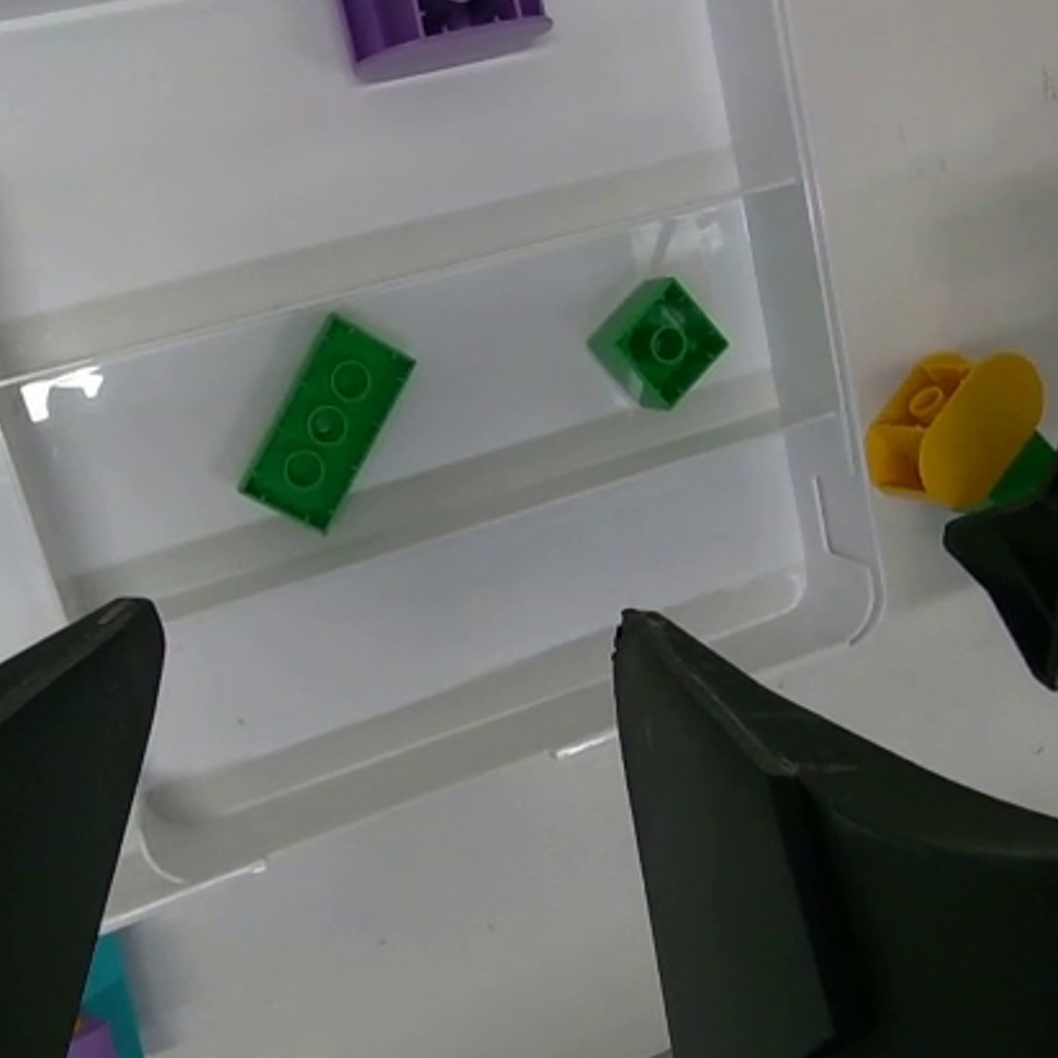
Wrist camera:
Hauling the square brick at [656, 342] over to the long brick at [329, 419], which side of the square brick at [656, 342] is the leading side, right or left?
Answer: left
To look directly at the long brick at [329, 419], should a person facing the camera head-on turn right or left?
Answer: right
